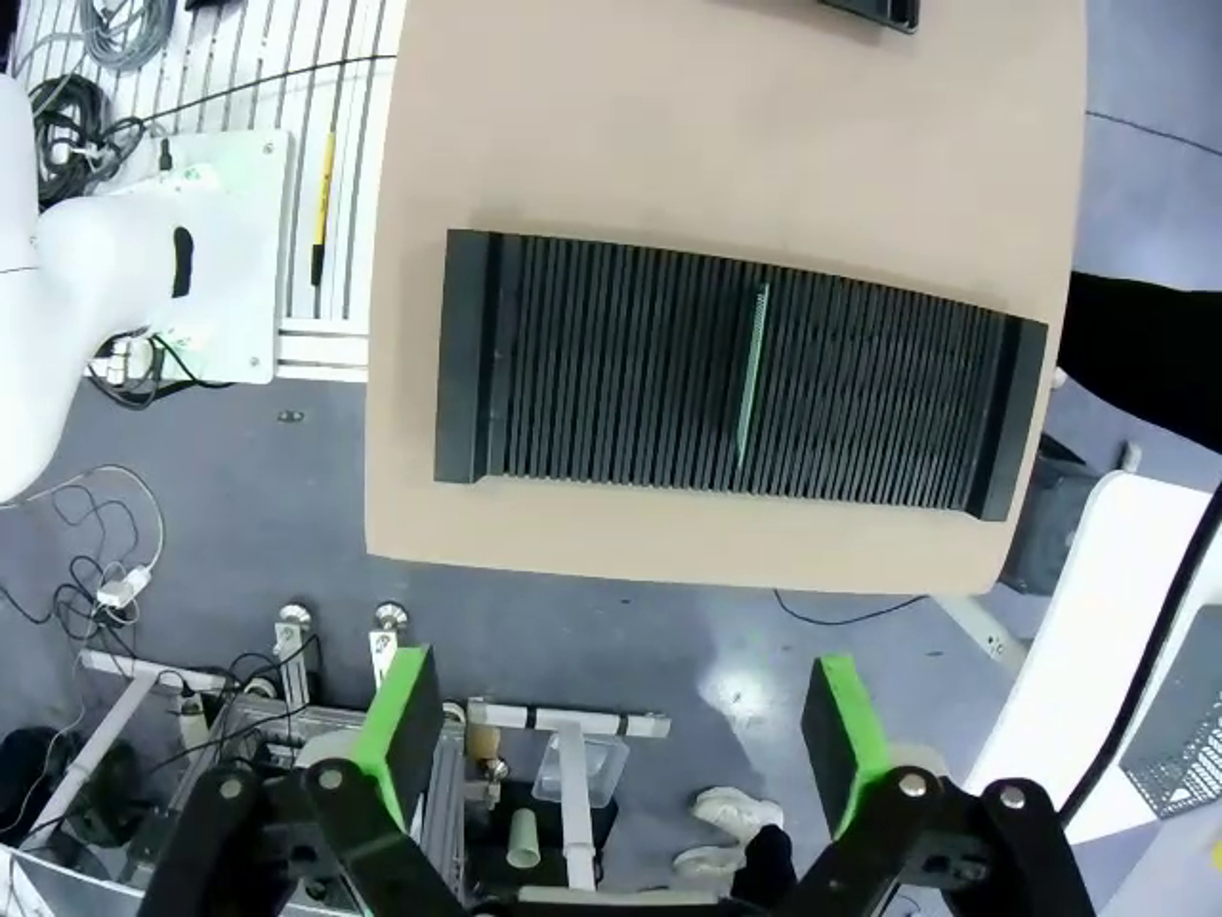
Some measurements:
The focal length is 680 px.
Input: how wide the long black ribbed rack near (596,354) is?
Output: The span of the long black ribbed rack near (596,354) from edge to edge is 0.176 metres.
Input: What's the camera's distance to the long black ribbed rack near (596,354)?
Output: The long black ribbed rack near (596,354) has a depth from the camera of 0.486 metres.
